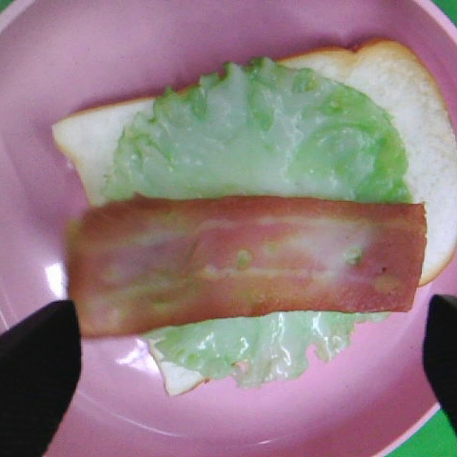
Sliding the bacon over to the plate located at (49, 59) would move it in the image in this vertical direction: up.
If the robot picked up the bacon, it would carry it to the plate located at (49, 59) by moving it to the left in the frame.
